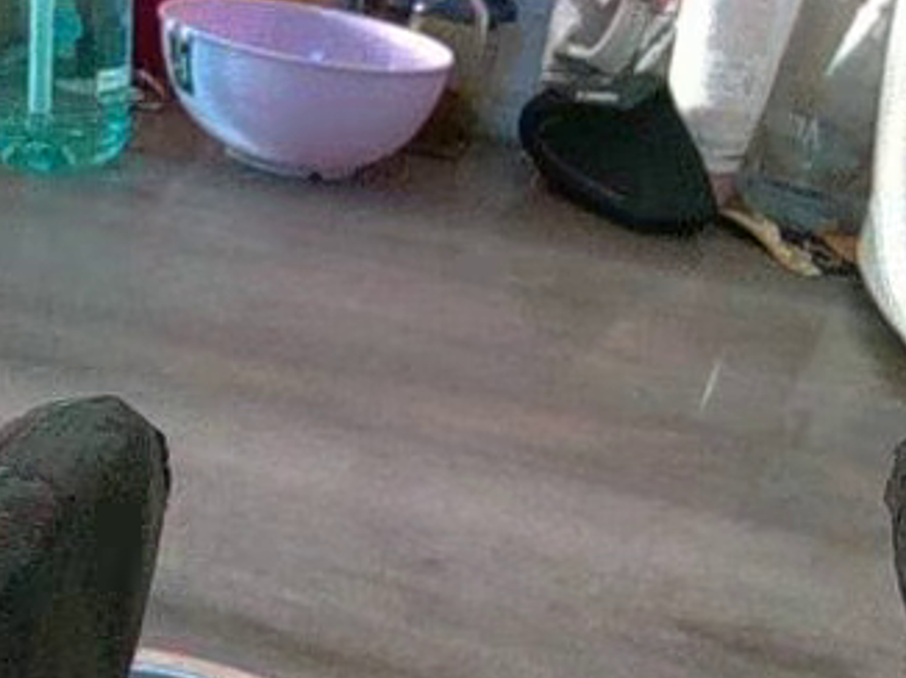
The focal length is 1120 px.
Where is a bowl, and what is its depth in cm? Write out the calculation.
Position in the image: (312, 93)
Edges: (167, 63), (429, 115)
Span in the image = √((429 − 167)² + (115 − 63)²) = 267 px
True span ≈ 12.2 cm
Depth = focal length × true span ÷ span in the image = 1120 × 12.2 ÷ 267 = 51.2 cm
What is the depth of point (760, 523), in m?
0.33
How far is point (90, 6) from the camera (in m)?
0.45
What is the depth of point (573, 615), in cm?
27.3
